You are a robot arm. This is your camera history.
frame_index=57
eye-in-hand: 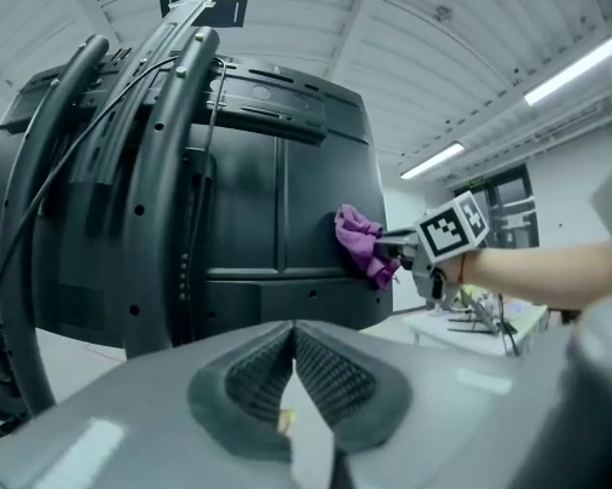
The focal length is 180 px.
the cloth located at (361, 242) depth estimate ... 33.7 cm
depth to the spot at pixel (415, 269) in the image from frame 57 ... 25.7 cm
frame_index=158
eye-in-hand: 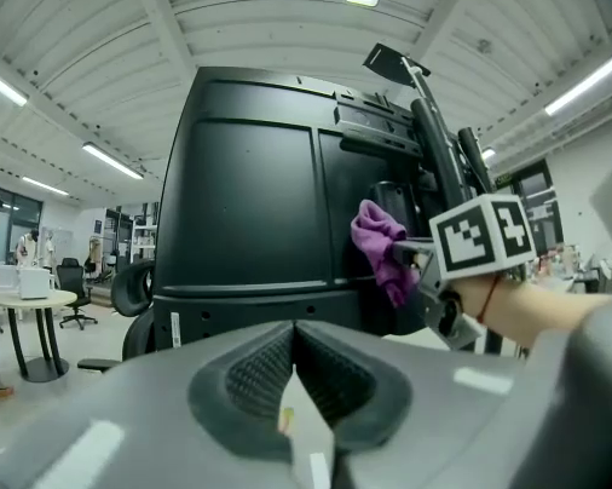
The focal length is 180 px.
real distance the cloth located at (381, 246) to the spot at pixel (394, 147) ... 19.3 cm
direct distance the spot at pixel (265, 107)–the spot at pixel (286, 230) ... 27.7 cm
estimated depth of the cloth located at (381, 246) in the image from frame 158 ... 27.6 cm
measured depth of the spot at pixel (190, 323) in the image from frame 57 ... 22.1 cm
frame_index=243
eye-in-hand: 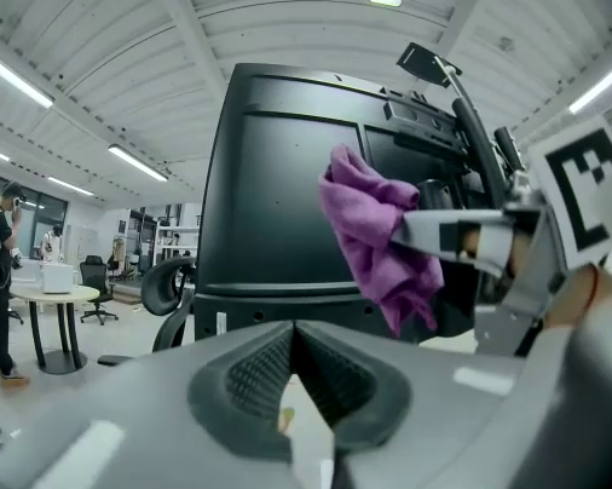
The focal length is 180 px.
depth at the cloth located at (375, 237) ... 13.5 cm
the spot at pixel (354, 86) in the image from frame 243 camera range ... 37.2 cm
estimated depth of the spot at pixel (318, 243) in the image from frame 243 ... 27.1 cm
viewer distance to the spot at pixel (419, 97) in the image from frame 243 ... 36.8 cm
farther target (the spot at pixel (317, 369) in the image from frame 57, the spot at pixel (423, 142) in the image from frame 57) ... the spot at pixel (423, 142) in the image from frame 57
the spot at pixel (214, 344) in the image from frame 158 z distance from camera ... 7.5 cm
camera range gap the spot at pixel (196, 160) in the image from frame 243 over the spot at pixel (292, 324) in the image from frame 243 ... 238.0 cm
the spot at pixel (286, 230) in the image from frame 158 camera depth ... 29.6 cm
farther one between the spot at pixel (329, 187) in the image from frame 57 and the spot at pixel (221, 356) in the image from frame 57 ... the spot at pixel (329, 187) in the image from frame 57
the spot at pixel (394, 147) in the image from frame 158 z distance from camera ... 30.3 cm
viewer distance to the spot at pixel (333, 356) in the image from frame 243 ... 8.1 cm
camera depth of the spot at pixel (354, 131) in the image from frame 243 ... 33.0 cm
